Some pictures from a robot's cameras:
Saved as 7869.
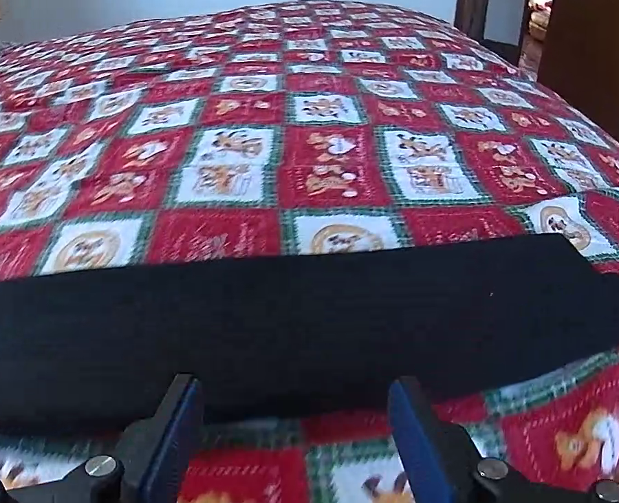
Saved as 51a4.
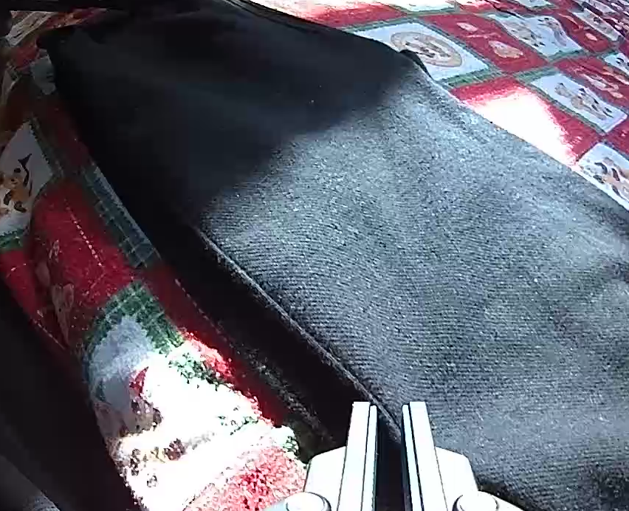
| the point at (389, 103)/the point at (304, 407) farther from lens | The point at (389, 103) |
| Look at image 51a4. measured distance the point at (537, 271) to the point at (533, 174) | 5.8 cm |
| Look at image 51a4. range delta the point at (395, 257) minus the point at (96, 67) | -8.3 cm |
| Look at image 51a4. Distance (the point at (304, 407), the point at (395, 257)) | 6.1 cm |
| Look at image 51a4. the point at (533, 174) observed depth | 18.7 cm |
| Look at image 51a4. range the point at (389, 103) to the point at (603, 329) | 14.1 cm |
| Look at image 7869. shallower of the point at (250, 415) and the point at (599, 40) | The point at (250, 415) |
